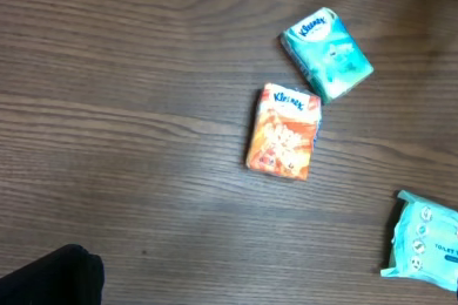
**Question:** What's the actual width across the orange packet @ <288, 117>?
**Answer:** about 52 mm

**Question:** Report the depth value at the teal packet @ <438, 235>.
**Answer:** about 345 mm

**Question:** Let me check the distance from the orange packet @ <288, 117> to the teal packet @ <438, 235>.
**Answer:** about 175 mm

